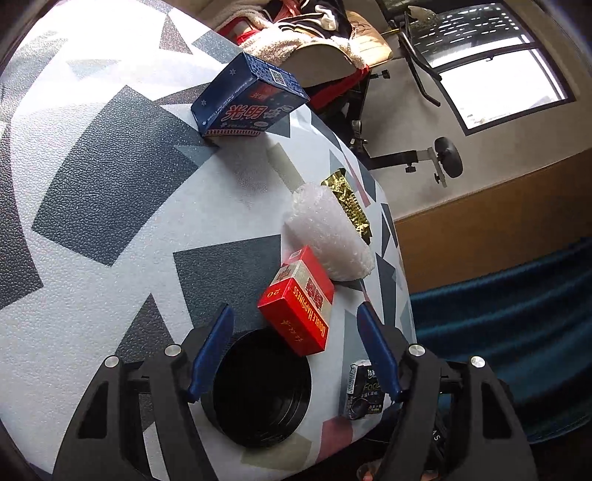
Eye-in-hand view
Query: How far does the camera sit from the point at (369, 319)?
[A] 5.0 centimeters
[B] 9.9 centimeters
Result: [B] 9.9 centimeters
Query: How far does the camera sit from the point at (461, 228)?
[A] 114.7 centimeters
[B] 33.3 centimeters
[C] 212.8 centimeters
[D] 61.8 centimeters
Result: [D] 61.8 centimeters
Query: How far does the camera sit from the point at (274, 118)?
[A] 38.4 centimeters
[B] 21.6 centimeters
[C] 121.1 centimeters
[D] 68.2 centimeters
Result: [B] 21.6 centimeters
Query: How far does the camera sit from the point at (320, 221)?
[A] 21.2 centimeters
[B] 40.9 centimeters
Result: [A] 21.2 centimeters
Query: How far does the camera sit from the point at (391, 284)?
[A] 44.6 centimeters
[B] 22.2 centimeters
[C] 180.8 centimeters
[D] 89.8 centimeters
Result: [A] 44.6 centimeters
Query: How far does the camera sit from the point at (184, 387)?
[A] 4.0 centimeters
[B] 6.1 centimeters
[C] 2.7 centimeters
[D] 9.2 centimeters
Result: [B] 6.1 centimeters
